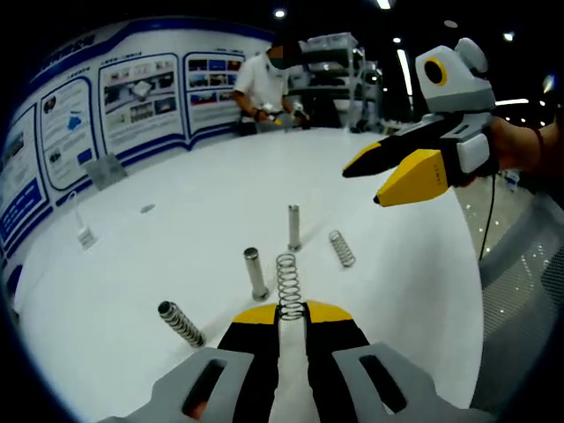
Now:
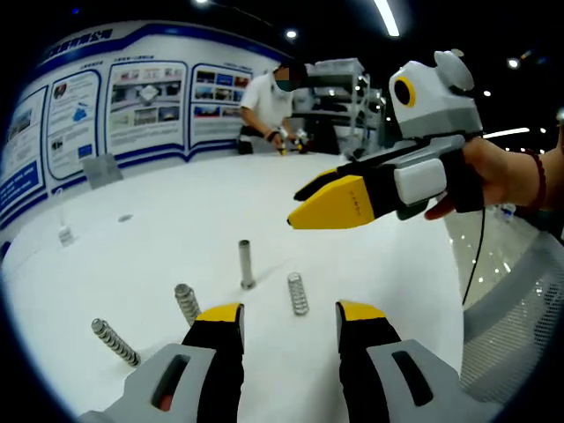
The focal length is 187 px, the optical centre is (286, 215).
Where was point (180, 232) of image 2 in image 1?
[211, 211]
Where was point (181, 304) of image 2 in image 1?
[251, 266]
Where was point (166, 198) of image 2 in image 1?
[185, 184]
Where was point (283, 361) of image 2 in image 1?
[343, 308]
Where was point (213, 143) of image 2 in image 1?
[213, 128]
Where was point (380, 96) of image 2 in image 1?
[375, 68]
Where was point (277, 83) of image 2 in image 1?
[271, 62]
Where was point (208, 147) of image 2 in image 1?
[209, 133]
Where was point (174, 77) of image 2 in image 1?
[166, 69]
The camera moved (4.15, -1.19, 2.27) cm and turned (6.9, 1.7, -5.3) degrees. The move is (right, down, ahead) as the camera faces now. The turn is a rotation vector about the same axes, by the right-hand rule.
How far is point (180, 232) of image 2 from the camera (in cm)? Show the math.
Same point in image 1: (211, 211)
Lens distortion: too large to triangulate
Depth ≈ 28.9 cm
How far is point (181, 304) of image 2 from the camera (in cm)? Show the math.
Same point in image 1: (251, 266)
Lens distortion: too large to triangulate
Depth ≈ 11.3 cm
